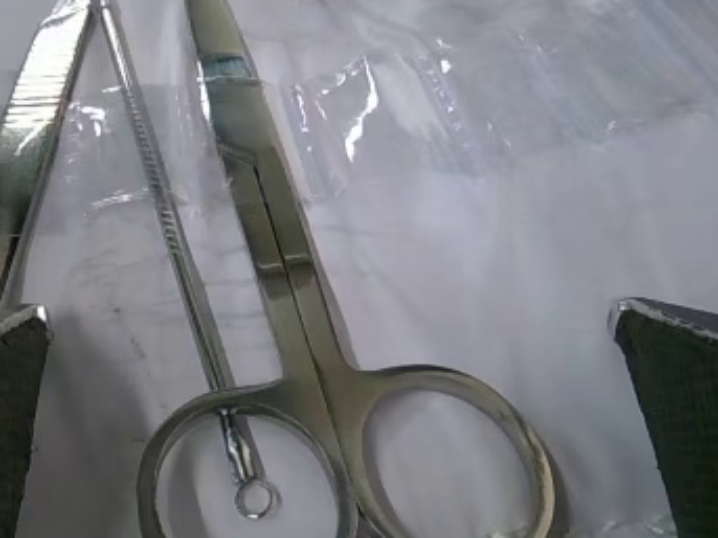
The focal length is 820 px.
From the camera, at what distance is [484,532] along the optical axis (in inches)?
3.68

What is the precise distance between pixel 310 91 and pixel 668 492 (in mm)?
82

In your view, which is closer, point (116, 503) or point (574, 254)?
point (116, 503)

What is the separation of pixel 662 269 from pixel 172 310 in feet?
0.22

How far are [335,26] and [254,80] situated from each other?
0.02 metres

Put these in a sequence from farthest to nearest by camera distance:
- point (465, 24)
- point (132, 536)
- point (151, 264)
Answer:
1. point (465, 24)
2. point (151, 264)
3. point (132, 536)

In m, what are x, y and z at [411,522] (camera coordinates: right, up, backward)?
(0.006, -0.028, -0.093)

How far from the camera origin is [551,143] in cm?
13.1

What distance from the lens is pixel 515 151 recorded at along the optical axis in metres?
0.13

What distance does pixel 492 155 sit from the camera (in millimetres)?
129

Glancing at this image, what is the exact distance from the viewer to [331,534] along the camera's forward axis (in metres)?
0.09

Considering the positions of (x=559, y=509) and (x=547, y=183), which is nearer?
(x=559, y=509)

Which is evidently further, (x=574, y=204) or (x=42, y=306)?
(x=574, y=204)

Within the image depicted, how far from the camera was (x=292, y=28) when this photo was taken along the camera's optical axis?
0.15 m

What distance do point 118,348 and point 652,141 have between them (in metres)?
0.09

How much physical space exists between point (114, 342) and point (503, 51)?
0.278 ft

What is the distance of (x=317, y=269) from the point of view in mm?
115

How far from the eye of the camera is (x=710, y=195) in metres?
0.13

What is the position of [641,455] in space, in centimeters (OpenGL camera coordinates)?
(3.3, -2.2, -10.2)

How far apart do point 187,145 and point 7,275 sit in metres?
0.04

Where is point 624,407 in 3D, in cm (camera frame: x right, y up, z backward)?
(3.2, -1.7, -10.5)

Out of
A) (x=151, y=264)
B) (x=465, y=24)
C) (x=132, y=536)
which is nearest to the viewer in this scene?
(x=132, y=536)

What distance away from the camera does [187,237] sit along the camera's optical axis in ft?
0.38
